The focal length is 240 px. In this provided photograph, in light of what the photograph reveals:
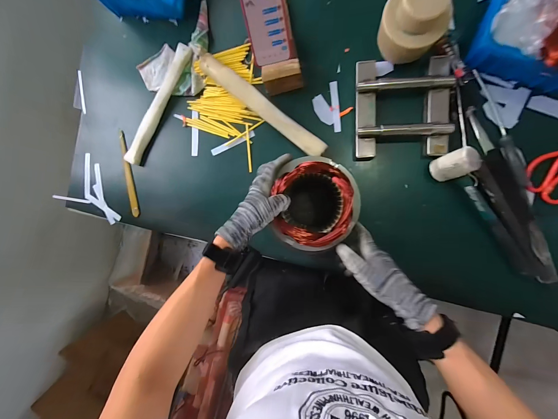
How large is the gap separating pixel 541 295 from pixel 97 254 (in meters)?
1.77

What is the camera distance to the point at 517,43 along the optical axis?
1.297ft

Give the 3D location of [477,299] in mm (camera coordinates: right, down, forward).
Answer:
(412, 186, 504)

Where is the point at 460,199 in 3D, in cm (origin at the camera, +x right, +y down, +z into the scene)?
(36.0, -2.0, 48.1)

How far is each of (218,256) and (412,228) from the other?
0.42 meters

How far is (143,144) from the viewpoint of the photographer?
58.6 centimetres

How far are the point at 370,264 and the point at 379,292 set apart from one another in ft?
0.13

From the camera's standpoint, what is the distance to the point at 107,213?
607mm

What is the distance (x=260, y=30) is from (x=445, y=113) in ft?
1.32

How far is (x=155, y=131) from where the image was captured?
23.23 inches

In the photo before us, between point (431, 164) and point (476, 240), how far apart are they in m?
0.18

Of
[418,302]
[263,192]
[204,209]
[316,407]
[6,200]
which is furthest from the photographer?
[6,200]

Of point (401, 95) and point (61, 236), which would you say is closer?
point (401, 95)

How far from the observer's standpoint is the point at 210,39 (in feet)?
1.87

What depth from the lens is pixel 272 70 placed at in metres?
0.50

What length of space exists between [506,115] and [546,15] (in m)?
0.16

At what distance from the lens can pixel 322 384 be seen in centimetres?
22.2

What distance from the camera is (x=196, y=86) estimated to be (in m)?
0.56

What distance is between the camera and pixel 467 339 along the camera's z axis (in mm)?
1272

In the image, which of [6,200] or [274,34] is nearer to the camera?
[274,34]

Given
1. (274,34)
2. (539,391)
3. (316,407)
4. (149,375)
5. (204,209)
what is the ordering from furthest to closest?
(539,391), (204,209), (274,34), (149,375), (316,407)

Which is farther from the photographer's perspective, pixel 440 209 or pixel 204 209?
pixel 204 209

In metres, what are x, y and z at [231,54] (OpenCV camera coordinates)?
(-0.107, -0.352, 0.553)
